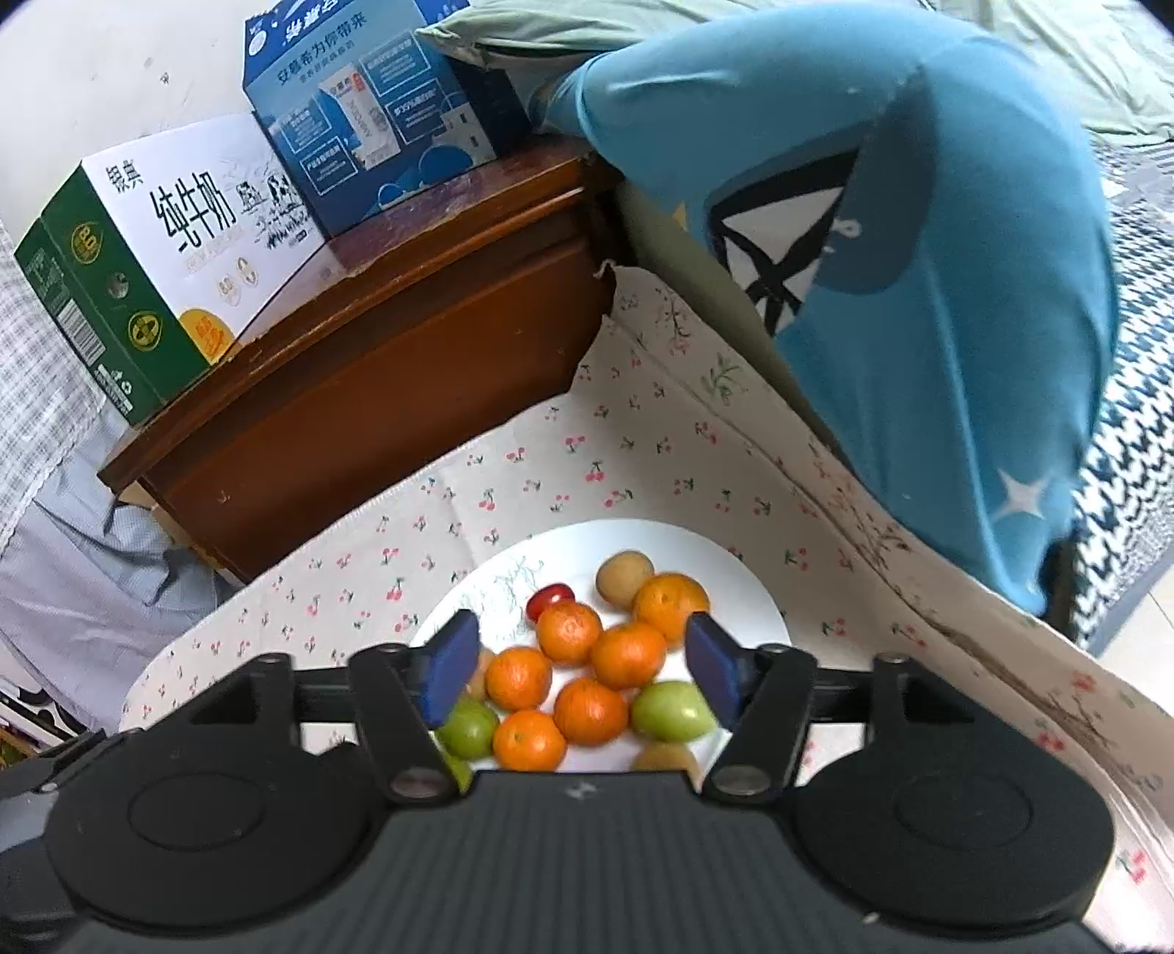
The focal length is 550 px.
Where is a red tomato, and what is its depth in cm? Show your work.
Position in the image: (549, 599)
Endpoints: (525, 612), (569, 587)
Apparent size = √((569 − 525)² + (612 − 587)²) = 51 px
Actual size ≈ 2.6 cm
Depth = focal length × actual size ÷ apparent size = 550 × 2.6 ÷ 51 = 28.0 cm
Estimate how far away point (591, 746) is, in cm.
22.4
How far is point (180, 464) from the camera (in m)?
0.369
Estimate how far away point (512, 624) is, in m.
0.287
